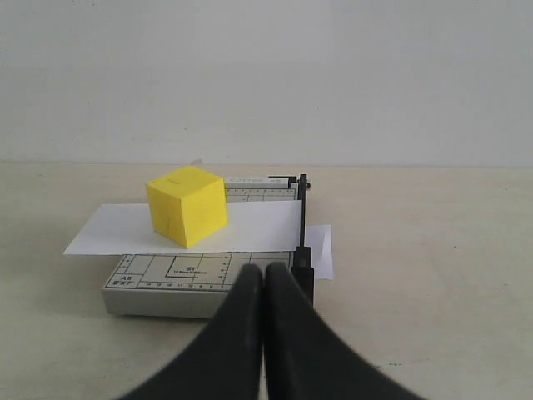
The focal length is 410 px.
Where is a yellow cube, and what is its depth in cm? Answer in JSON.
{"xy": [187, 196], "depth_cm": 41.5}
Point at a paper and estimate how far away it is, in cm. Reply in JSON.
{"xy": [260, 225], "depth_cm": 47.1}
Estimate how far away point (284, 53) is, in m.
0.619
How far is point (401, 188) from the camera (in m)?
0.613
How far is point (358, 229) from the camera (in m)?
0.521
